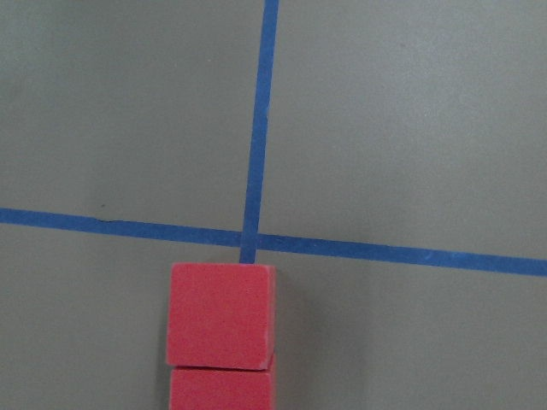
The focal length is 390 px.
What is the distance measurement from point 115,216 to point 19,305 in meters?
0.084

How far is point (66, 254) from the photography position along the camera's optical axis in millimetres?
257

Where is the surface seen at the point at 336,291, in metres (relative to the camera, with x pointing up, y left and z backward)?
(-0.054, -0.038, -0.239)

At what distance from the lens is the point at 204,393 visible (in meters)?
0.190

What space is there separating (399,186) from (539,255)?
9.0cm

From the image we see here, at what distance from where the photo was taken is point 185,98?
0.878 ft

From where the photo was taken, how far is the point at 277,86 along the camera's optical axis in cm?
26.4

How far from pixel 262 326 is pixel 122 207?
0.425 feet

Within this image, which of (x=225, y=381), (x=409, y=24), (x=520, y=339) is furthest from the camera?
(x=409, y=24)

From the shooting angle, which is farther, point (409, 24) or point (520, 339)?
point (409, 24)

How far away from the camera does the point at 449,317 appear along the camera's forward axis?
0.761ft

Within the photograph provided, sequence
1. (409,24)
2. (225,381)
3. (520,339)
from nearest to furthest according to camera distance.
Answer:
(225,381) → (520,339) → (409,24)

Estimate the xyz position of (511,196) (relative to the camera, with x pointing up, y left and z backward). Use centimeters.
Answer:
(0.5, -14.5, -24.0)

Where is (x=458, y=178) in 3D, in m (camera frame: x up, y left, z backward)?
(0.015, -0.115, -0.244)

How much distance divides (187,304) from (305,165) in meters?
0.114

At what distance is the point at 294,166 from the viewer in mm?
254

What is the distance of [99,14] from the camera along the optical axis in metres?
0.283

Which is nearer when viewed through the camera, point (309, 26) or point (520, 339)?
point (520, 339)

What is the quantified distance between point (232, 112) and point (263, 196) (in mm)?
62

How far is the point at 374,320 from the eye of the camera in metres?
0.235

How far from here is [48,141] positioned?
0.889ft

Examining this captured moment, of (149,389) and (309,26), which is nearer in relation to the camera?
(149,389)

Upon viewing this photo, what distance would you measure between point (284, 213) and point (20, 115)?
0.198 m
